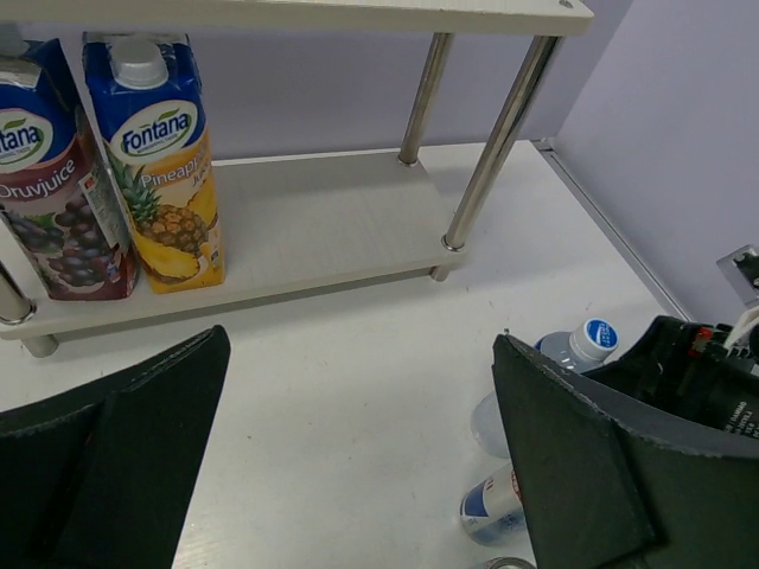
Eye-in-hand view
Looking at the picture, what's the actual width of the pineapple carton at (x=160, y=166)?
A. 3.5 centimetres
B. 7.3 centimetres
B

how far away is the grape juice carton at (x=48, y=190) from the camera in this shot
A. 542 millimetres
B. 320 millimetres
B

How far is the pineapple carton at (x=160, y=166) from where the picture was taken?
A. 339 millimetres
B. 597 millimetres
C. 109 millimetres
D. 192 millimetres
A

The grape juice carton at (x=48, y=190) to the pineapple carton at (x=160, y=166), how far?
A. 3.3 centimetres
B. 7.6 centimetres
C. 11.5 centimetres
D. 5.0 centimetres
B

